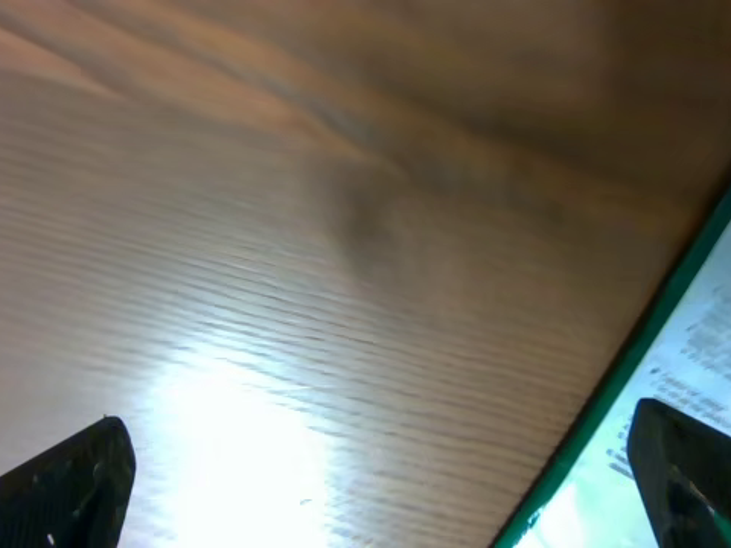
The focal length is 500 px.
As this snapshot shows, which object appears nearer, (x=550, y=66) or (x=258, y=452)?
(x=550, y=66)

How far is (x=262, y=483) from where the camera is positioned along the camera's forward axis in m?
0.191

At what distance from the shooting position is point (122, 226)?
0.595 feet

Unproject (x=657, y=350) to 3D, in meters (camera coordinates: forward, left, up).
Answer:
(0.167, -0.099, -0.026)

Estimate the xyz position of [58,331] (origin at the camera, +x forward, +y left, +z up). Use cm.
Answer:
(18.7, 11.6, -2.2)

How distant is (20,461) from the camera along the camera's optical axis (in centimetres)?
19.4

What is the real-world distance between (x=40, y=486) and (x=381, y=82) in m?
0.150

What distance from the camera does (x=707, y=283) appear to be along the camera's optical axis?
0.164 metres

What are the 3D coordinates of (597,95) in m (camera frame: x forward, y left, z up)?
(0.170, -0.081, 0.062)

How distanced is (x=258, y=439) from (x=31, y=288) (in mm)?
103

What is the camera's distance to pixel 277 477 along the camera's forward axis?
0.191 metres

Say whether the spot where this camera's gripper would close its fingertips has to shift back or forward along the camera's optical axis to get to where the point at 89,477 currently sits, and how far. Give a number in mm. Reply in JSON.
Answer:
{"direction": "back", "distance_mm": 17}

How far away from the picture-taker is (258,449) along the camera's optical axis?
0.622ft

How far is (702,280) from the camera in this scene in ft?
0.537

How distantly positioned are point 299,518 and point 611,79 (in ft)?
0.650

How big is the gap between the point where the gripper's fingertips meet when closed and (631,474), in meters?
0.049

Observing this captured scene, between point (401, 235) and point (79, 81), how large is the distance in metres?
0.128

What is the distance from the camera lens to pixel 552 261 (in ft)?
0.581

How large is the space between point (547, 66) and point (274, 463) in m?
0.176

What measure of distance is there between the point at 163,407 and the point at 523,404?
136mm

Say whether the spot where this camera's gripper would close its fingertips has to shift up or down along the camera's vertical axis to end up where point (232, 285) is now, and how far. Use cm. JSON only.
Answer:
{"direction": "up", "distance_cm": 3.0}

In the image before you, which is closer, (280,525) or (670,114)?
(670,114)

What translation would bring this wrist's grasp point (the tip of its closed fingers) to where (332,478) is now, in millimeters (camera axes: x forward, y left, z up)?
(95, 13, -44)

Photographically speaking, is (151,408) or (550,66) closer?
(550,66)

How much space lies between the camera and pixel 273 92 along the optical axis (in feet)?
0.570
